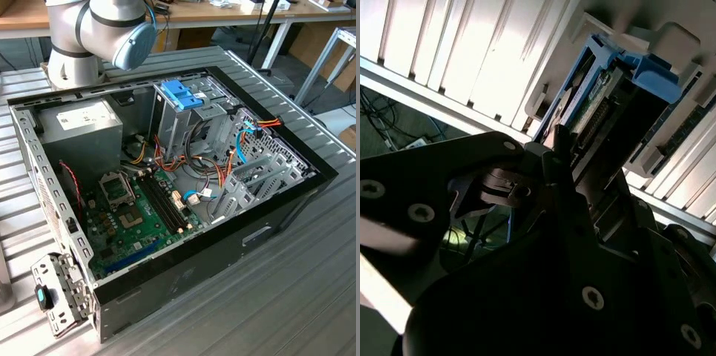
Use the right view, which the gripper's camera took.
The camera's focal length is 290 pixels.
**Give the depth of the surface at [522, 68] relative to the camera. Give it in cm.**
~36.9 cm

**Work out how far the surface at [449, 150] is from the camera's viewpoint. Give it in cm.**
~9.6 cm

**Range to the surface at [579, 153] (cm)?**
~13.3 cm

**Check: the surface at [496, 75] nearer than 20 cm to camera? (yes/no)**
no

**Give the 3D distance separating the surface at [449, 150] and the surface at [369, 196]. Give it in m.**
~0.031 m

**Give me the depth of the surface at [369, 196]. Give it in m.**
~0.070 m

